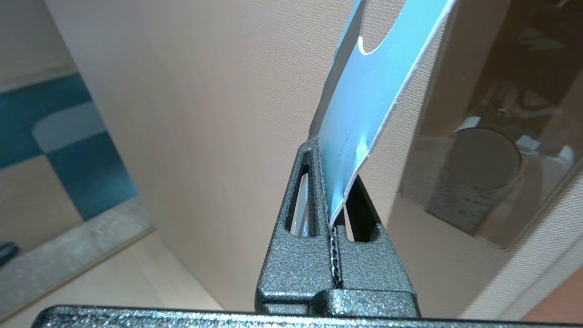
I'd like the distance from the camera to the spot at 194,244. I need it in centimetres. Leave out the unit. 78.5
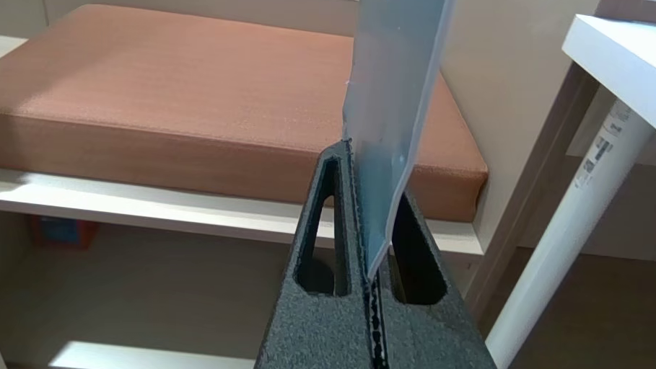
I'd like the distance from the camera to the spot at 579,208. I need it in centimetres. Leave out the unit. 47.1
